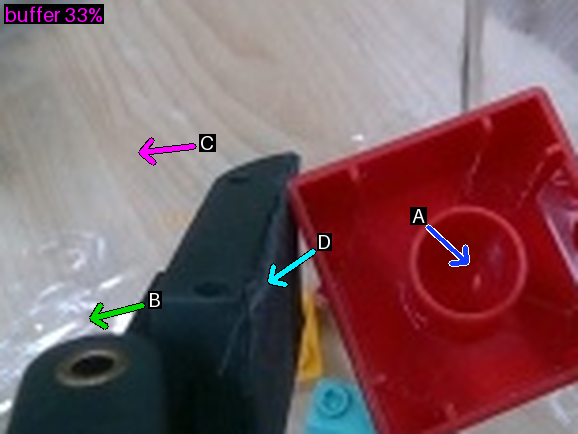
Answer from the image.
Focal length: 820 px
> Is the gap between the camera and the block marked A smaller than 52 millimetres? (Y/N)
N
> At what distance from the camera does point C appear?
361 millimetres
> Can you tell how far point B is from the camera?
334 millimetres
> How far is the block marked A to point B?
258 millimetres
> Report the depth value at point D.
84 millimetres
